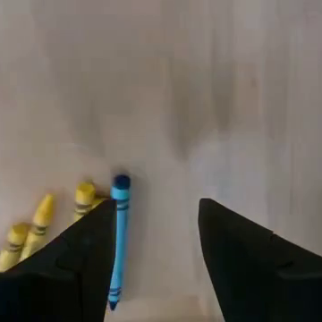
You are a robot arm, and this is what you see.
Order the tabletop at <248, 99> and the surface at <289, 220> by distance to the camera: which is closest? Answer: the tabletop at <248, 99>
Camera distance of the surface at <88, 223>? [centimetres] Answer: 8.1 centimetres
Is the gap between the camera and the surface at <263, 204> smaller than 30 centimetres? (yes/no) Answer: yes
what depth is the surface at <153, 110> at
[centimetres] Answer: 11.6 centimetres
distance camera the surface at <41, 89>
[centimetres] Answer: 11.1 centimetres
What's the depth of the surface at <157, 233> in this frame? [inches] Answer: 5.7 inches
